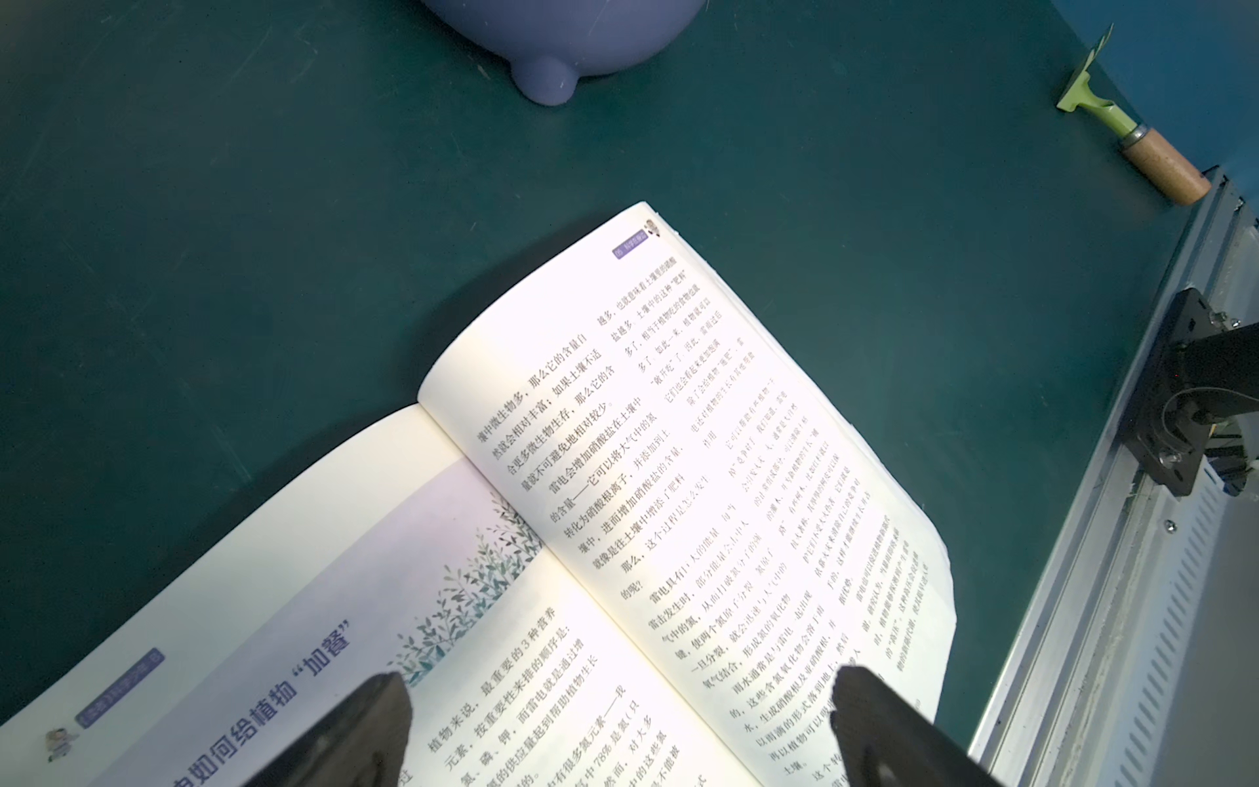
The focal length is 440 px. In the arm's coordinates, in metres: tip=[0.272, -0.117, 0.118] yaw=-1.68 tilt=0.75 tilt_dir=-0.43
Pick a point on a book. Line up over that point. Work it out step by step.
Book: at (618, 542)
Where the gripper would land: (565, 596)
Gap right in the image: about 0.019 m
Gap up in the image: about 0.019 m
Image right, in the arm's axes = (cos(yaw), sin(yaw)) = (cos(-1.68), sin(-1.68)) = (-0.109, -0.994)
Image up, in the arm's axes = (-sin(yaw), cos(yaw)) = (0.994, -0.109)
Move = gap right * image right + gap up * image up = 0.019 * (-0.109, -0.994) + 0.019 * (0.994, -0.109) = (0.017, -0.021) m
New position = tip + move = (0.272, -0.117) + (0.017, -0.021) = (0.289, -0.138) m
Distance to move = sqrt(0.017^2 + (-0.021)^2) = 0.027 m
Lined up to begin with (within 0.02 m)? 0.027 >= 0.02, so no
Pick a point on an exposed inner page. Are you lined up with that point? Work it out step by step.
Exposed inner page: at (623, 400)
Where the gripper would land: (565, 596)
Gap right in the image: about 0.019 m
Gap up in the image: about 0.071 m
Image right, in the arm's axes = (cos(yaw), sin(yaw)) = (cos(-1.68), sin(-1.68)) = (-0.109, -0.994)
Image up, in the arm's axes = (-sin(yaw), cos(yaw)) = (0.994, -0.109)
Move = gap right * image right + gap up * image up = 0.019 * (-0.109, -0.994) + 0.071 * (0.994, -0.109) = (0.069, -0.027) m
New position = tip + move = (0.272, -0.117) + (0.069, -0.027) = (0.341, -0.144) m
Distance to move = sqrt(0.069^2 + (-0.027)^2) = 0.074 m
Lined up (within 0.02 m)? 0.074 >= 0.02, so no
